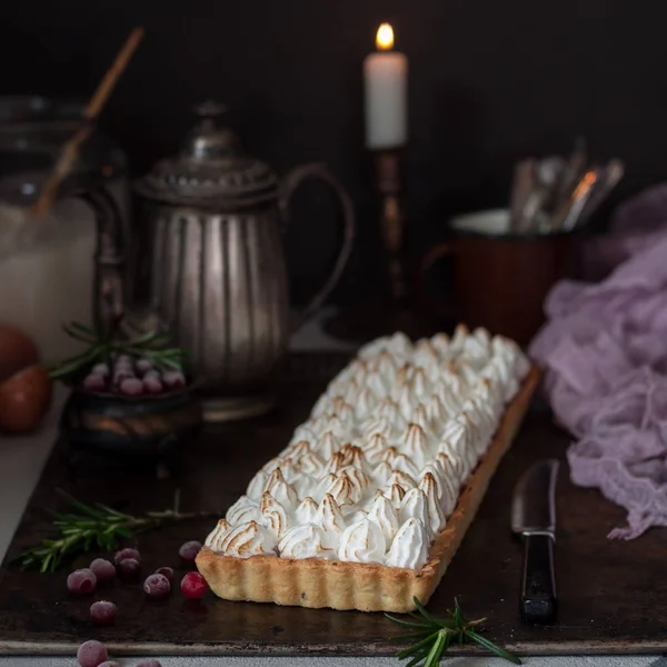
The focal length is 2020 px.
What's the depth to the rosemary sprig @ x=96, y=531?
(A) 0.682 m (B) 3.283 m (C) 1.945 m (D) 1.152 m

D

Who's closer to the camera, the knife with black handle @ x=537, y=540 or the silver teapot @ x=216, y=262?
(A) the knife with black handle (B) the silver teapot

A

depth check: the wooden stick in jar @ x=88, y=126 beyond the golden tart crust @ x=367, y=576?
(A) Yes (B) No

A

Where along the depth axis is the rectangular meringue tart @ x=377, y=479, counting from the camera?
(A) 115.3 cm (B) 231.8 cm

A

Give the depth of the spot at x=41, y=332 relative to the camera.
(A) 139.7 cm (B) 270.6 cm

A

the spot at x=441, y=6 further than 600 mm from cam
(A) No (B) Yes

B

